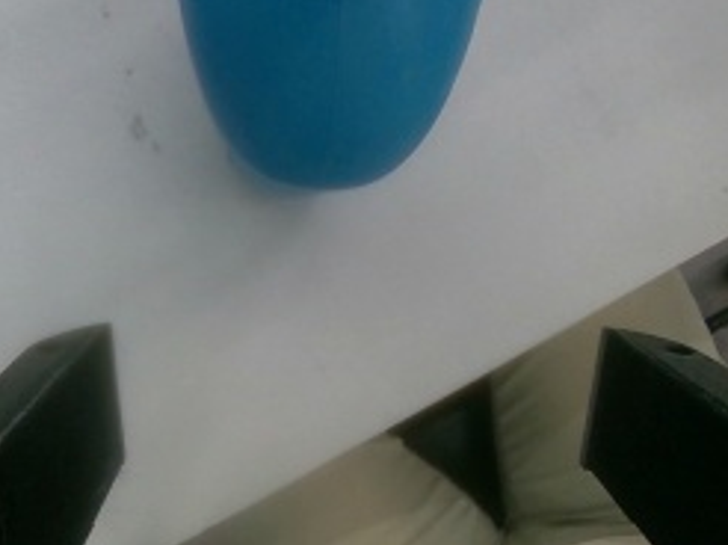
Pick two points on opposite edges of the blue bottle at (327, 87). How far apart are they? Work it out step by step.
True span ≈ 4.2 cm
Endpoints: (202, 87), (448, 87)
Span in pixels = 448 - 202 = 246 px
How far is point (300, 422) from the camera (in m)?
0.28
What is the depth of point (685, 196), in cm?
27.1
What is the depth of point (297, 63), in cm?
9.7
